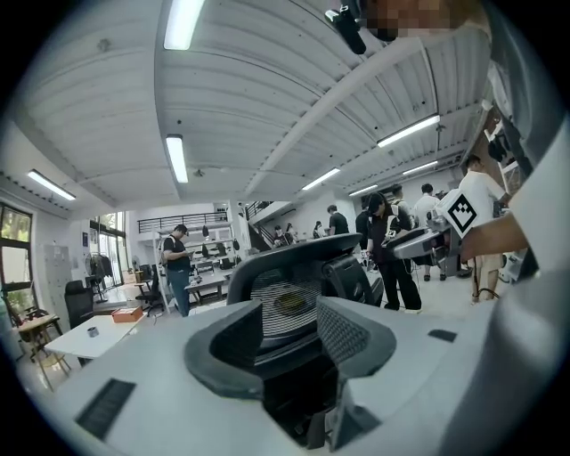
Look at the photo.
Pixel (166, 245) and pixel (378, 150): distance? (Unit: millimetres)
roughly 4777 mm

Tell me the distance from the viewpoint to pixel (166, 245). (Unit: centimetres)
I'd estimate 178.5 cm.

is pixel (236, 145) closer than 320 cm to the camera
yes

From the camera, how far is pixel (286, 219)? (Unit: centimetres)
544.3 cm, roughly.

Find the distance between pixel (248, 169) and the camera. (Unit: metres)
That's 2.771 m.

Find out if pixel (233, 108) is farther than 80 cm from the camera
yes

